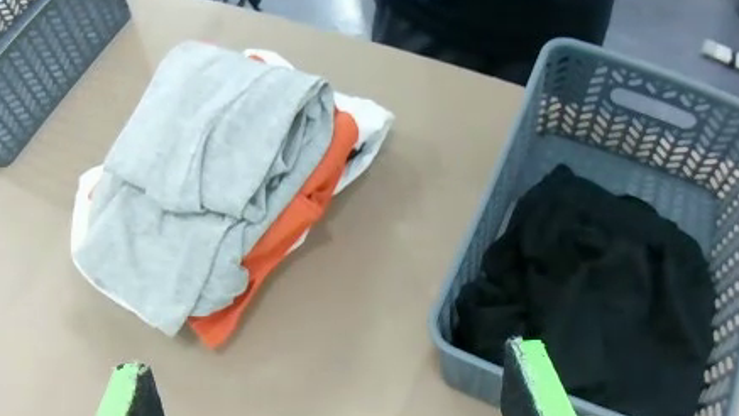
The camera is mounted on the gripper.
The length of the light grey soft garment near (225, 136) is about 24.0 centimeters.
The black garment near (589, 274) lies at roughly 46.4 centimeters from the camera.
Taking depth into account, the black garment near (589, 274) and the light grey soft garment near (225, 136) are 31.2 centimeters apart.
